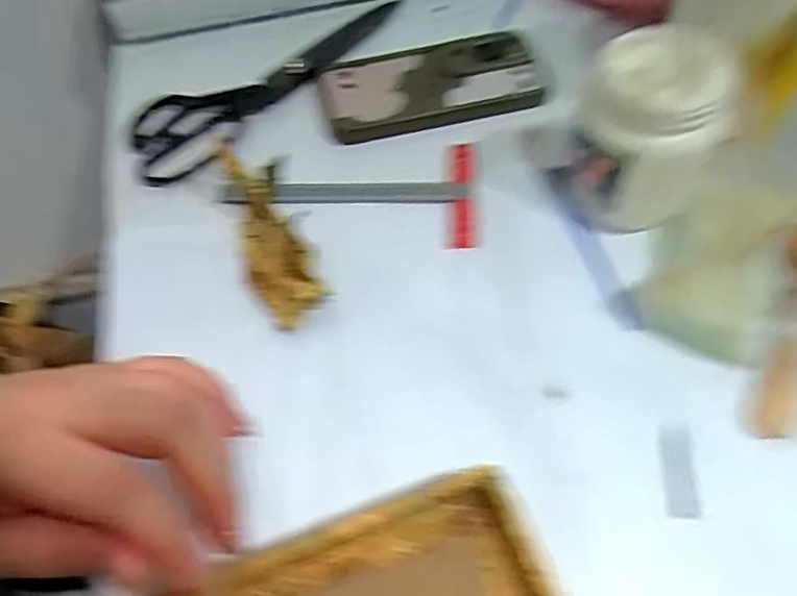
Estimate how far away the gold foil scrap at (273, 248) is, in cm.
37.4
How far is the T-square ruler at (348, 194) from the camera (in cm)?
39.9
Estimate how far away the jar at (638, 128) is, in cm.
35.0
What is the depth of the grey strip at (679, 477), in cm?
28.9
